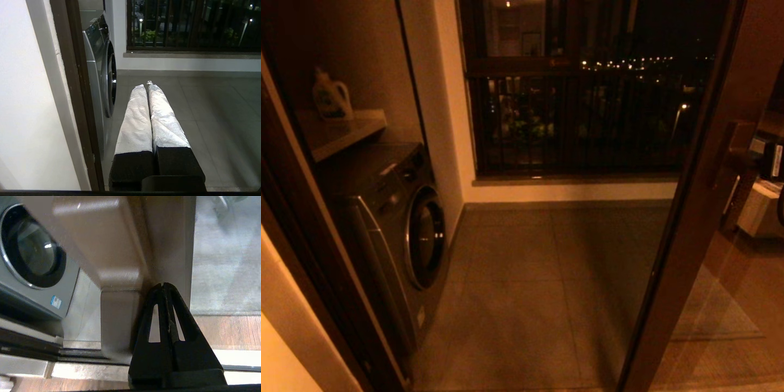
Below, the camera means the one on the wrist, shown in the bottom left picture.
camera range to the spot at pixel (63, 345): 1.35 metres
measured distance the spot at pixel (56, 286) to the spot at pixel (217, 209): 1.42 metres
the spot at pixel (56, 286) camera distance: 1.30 metres
Euclidean distance the spot at pixel (67, 349) to the spot at pixel (53, 272): 0.56 metres
sensor-to-spot at pixel (67, 349) distance: 1.32 metres
the spot at pixel (53, 272) farther than the spot at pixel (236, 344) by: 0.25 metres
